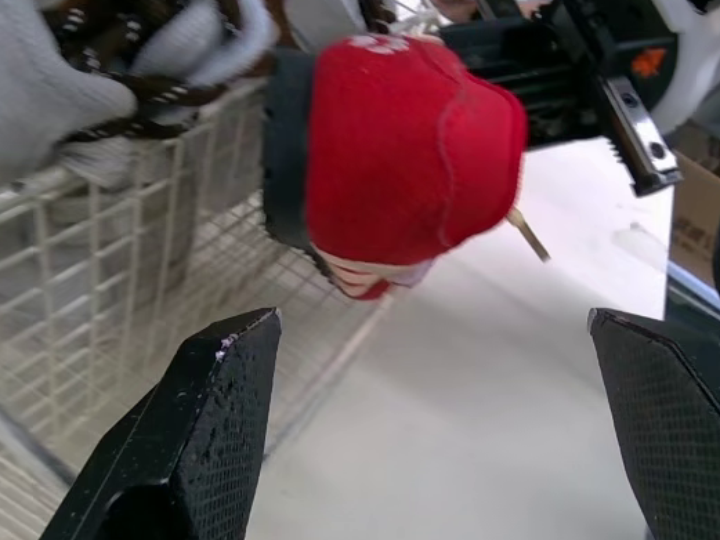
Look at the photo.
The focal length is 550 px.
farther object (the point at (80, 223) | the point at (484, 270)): point at (484, 270)
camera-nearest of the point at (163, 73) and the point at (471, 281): point at (163, 73)
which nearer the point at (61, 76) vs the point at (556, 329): point at (61, 76)
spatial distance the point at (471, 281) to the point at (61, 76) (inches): 12
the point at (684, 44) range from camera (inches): 7
